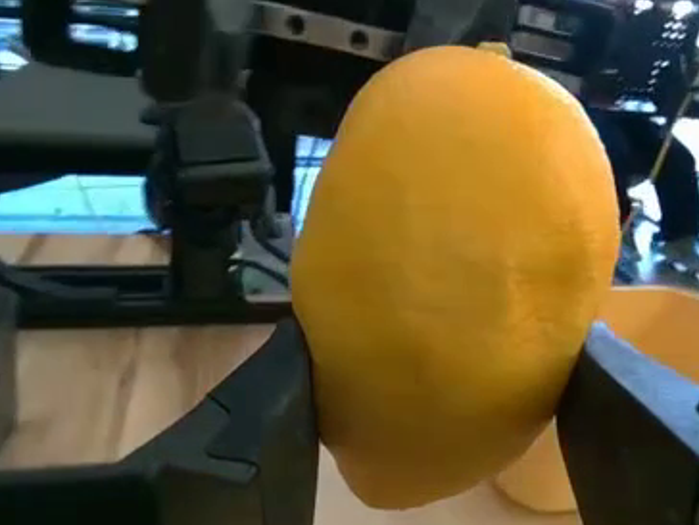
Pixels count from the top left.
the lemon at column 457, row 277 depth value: 8.3 cm
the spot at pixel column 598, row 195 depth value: 8.6 cm
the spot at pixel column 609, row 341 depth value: 9.2 cm
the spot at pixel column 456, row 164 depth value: 8.3 cm
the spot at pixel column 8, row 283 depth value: 47.8 cm
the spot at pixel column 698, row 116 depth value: 227.8 cm
